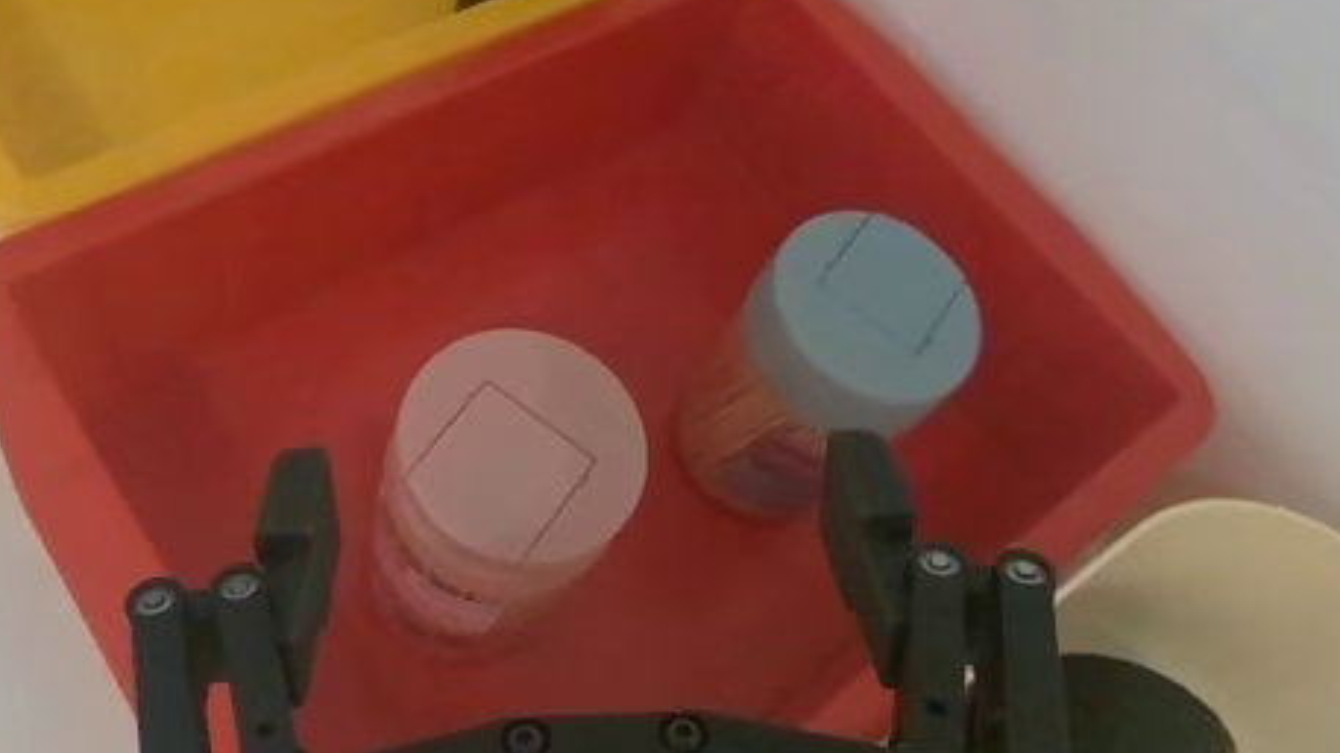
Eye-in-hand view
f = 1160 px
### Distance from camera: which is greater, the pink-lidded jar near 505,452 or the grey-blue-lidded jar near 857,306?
The grey-blue-lidded jar, I'd say.

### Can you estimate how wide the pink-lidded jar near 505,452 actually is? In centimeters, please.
It's about 6.5 cm across.

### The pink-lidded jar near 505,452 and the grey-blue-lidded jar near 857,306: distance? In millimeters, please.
About 87 mm, straight-line.

